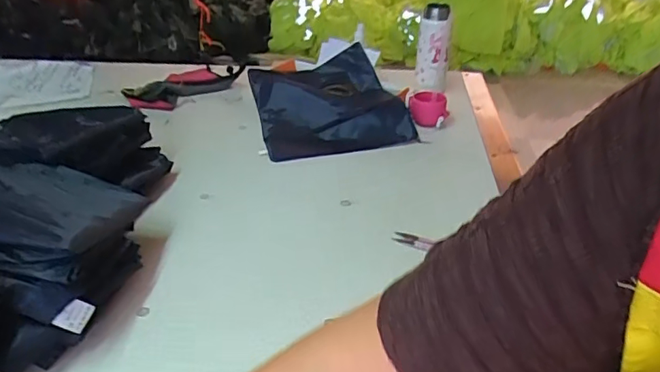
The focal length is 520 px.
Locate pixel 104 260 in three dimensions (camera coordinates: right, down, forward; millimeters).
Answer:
(-251, 83, 575)

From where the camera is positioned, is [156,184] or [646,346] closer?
[646,346]

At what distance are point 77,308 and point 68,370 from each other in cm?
6.3

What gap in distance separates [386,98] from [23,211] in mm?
664

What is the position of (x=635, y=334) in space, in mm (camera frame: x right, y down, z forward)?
(128, 62, 217)

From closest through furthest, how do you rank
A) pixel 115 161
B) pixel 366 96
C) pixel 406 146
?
pixel 115 161, pixel 406 146, pixel 366 96

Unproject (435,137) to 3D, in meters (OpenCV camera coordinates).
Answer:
(0.201, -0.091, 0.983)

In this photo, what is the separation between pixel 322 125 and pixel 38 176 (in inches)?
19.68

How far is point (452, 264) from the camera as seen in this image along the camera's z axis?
252 mm

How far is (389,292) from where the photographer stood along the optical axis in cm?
28.5

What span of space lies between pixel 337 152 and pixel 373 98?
171 mm

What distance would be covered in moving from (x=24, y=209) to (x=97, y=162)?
169 mm

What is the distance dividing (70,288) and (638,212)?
1.658 feet

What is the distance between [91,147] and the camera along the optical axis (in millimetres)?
724

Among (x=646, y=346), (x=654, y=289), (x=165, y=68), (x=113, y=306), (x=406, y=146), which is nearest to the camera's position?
(x=654, y=289)

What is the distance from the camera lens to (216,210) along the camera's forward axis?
813 mm

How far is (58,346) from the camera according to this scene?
20.87 inches

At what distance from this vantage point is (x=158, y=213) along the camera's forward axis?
2.439ft

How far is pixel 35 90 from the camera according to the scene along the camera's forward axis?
3.814ft

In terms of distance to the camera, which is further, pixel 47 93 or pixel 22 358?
pixel 47 93

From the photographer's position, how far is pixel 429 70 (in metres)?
1.151

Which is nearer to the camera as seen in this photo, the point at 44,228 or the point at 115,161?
the point at 44,228

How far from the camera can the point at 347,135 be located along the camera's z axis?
38.44 inches
